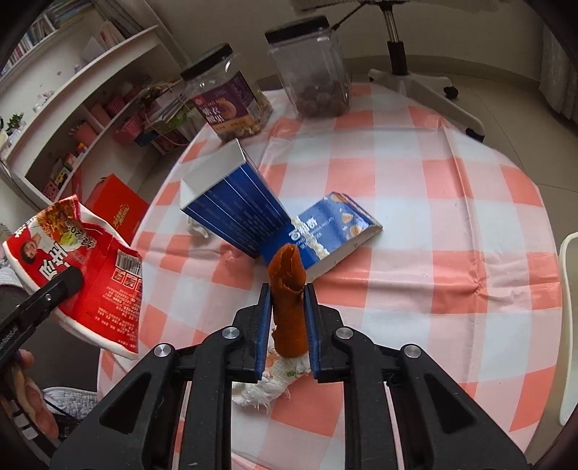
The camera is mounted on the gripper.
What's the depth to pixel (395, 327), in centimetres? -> 14.9
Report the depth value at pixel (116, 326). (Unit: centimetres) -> 11.9
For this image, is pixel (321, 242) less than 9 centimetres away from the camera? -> No.
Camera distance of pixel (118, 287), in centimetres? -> 13.2
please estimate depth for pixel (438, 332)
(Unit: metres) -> 0.132
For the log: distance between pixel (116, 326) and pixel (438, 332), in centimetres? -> 24.5
